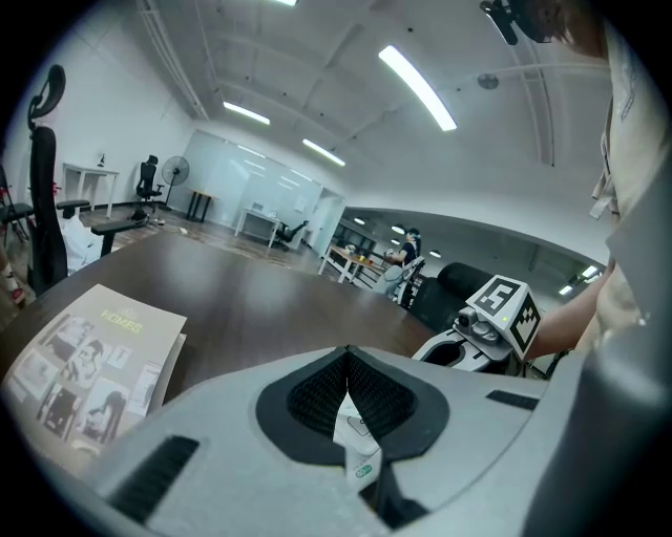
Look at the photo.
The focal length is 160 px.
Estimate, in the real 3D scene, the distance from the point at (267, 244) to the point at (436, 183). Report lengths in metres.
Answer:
4.27 m
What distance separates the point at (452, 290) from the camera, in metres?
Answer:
0.76 m
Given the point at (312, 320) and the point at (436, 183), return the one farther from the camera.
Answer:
the point at (436, 183)
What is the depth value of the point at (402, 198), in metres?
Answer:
3.35 m
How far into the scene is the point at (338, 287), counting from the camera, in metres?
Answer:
0.75 m
